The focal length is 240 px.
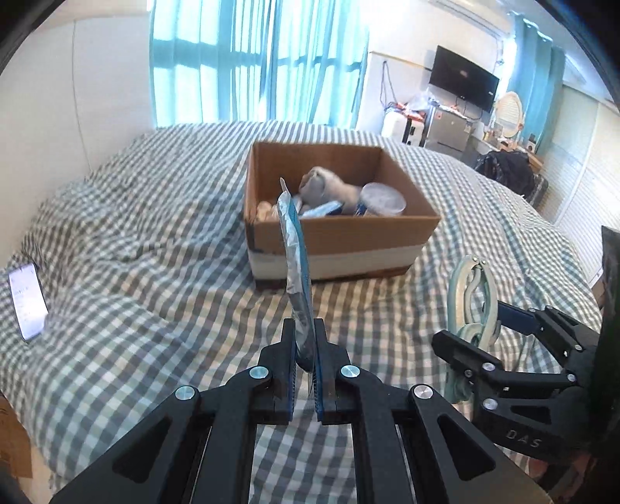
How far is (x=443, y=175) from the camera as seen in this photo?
49.4cm

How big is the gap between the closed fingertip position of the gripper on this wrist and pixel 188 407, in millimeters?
81

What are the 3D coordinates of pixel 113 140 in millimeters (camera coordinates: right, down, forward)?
(-550, -367, 463)

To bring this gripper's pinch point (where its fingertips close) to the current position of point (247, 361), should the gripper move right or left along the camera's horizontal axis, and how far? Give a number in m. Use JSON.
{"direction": "left", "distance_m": 0.052}

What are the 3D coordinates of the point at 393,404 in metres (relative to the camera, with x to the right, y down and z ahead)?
(0.031, 0.046, 0.066)

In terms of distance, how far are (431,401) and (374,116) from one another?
2360 mm

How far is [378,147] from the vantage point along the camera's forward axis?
34.5cm

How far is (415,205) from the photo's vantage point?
279mm

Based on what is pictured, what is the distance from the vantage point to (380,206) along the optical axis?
0.273 m

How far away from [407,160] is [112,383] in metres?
0.697

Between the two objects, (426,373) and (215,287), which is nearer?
(426,373)

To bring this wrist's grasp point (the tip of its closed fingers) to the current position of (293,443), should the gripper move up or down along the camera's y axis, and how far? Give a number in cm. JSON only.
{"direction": "down", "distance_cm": 11.5}

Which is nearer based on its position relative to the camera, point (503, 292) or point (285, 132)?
point (503, 292)

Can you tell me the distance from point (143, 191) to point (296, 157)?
314 mm

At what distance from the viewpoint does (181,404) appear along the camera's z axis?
0.192 feet

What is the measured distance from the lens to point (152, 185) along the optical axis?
15.78 inches

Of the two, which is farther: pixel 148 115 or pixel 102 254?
pixel 148 115

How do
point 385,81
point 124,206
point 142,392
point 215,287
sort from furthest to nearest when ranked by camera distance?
1. point 385,81
2. point 124,206
3. point 215,287
4. point 142,392

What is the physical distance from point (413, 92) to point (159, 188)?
7.358 ft

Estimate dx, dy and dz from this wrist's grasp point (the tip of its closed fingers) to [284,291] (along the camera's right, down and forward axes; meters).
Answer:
(-0.019, -0.004, 0.149)

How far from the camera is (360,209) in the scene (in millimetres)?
288

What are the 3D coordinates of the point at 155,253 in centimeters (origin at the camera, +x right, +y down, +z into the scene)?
(-20.2, -1.7, 28.8)

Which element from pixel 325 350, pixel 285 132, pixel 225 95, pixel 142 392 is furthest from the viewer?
pixel 225 95

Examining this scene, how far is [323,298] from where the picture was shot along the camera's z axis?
28.0 centimetres

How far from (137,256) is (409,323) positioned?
0.371 metres

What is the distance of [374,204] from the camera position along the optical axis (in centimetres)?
27.3

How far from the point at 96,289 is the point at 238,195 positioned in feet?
0.867
